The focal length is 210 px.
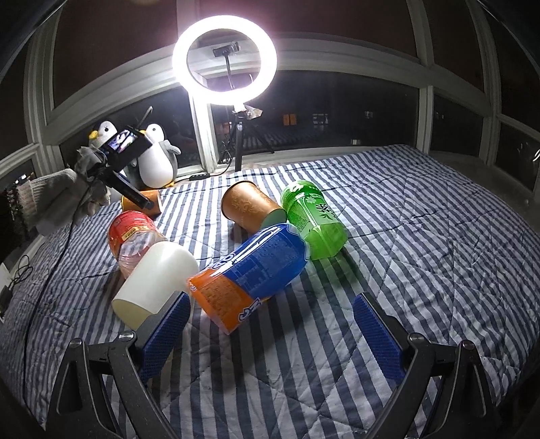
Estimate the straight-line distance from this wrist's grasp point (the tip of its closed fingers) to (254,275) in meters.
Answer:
0.06

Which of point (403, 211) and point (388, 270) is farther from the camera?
point (403, 211)

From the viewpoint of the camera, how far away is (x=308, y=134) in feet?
2.23

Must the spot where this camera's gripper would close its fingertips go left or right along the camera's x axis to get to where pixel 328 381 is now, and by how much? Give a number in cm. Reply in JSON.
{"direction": "right", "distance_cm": 4.9}

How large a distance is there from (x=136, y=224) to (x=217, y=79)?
0.52m

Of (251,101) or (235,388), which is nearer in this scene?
(235,388)

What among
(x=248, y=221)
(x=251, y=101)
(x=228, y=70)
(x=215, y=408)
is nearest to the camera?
(x=215, y=408)

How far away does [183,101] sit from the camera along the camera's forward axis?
53.6 centimetres

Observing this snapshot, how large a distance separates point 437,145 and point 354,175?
0.72 metres

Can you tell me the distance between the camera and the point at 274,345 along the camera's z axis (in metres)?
0.18

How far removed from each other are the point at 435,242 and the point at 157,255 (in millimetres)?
388

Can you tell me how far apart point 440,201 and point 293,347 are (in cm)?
42.2

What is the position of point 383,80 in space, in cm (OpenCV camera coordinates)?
(43.5, -59.1, 55.3)

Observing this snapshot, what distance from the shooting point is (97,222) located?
44.1 centimetres

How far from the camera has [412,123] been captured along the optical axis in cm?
67.1

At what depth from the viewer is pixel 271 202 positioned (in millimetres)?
295

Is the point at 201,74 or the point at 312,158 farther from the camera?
the point at 312,158

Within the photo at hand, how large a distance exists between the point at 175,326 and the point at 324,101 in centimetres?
76.2

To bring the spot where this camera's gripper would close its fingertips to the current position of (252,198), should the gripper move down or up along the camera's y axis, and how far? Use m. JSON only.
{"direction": "up", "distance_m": 0.087}

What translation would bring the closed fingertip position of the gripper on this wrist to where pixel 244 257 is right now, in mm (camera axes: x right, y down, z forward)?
(-26, -14, 64)

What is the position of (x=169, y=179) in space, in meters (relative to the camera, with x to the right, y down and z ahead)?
(-0.320, -0.169, 0.584)

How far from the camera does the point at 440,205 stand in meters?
0.33

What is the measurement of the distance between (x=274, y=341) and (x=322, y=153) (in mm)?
655

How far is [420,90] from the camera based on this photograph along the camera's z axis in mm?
560

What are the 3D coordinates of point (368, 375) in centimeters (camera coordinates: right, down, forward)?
(8.6, 12.6, 13.9)

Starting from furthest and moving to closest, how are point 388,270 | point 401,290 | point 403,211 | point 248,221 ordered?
point 403,211 > point 248,221 > point 388,270 > point 401,290

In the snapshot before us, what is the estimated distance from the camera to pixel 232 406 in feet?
0.43
